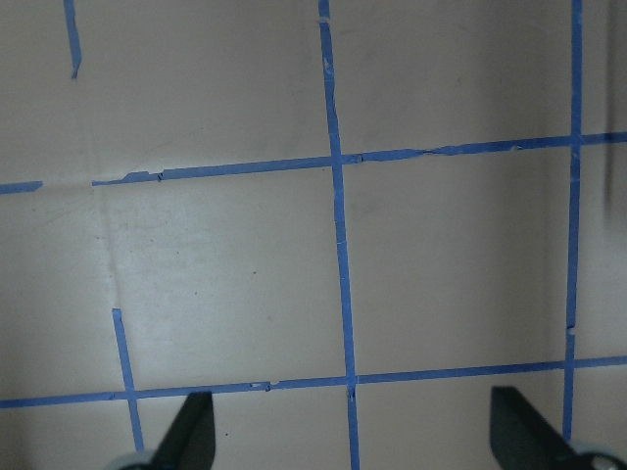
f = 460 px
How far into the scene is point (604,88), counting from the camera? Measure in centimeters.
44 centimeters.
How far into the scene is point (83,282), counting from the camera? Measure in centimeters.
49 centimeters.
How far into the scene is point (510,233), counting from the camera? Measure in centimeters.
47 centimeters.
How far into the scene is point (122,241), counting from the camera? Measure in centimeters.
48 centimeters.
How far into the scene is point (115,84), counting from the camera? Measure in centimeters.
45 centimeters.
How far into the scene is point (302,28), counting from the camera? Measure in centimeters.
44 centimeters.
